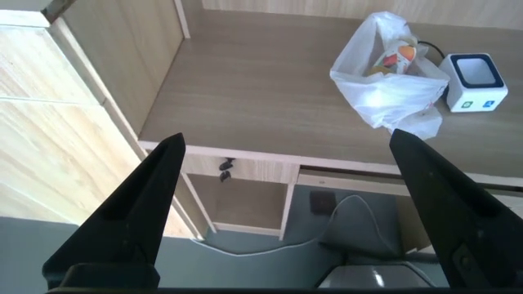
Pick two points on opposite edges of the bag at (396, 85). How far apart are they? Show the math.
Actual size ≈ 25.8 cm
Edges: (354, 33), (435, 134)
Apparent size = √((435 − 354)² + (134 − 33)²) = 129 px
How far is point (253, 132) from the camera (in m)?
0.521
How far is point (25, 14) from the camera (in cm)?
28.7
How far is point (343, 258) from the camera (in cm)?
106.0
